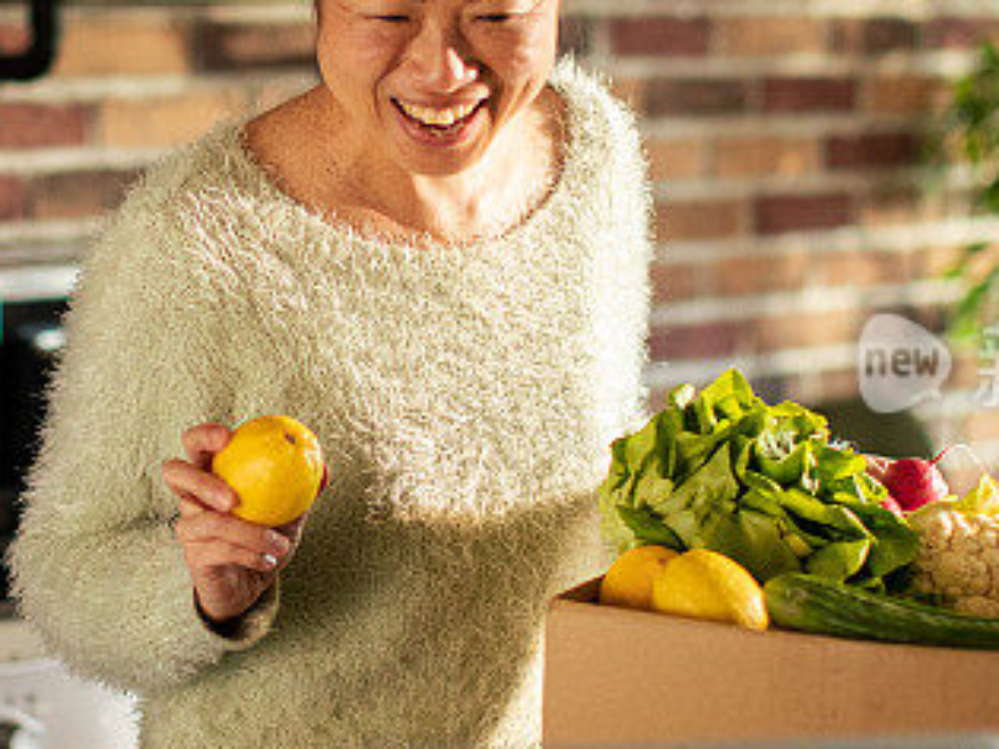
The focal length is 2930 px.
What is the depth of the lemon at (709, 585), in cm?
157.9
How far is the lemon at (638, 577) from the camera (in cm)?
162.8
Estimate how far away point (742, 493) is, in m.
1.631
